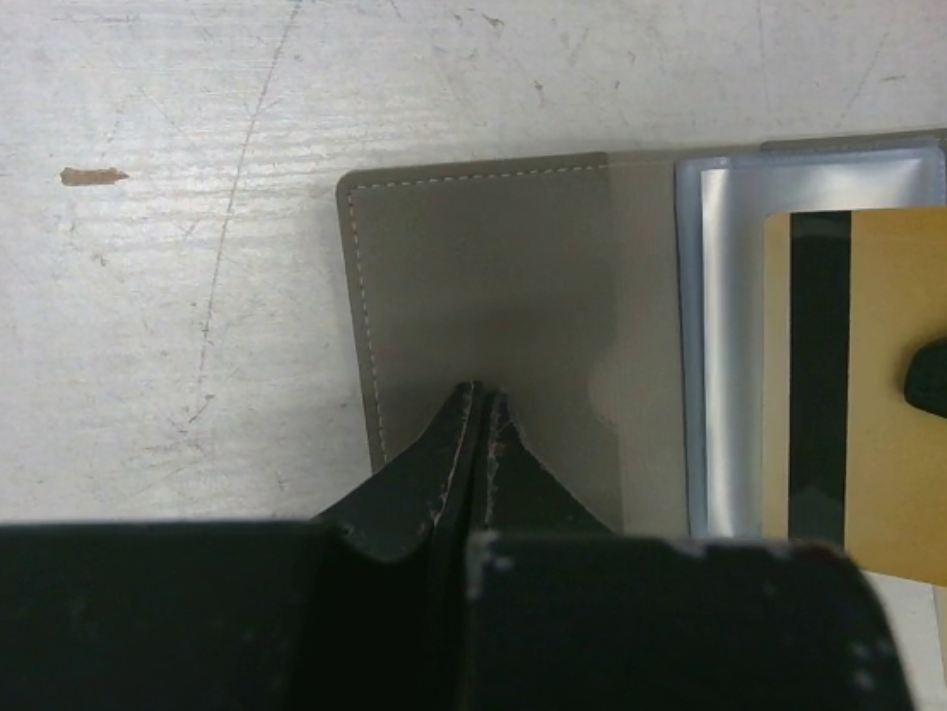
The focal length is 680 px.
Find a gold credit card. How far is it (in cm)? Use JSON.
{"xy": [922, 494], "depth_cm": 14.7}
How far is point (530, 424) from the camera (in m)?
0.158
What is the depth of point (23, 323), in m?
0.139
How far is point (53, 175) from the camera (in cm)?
13.6
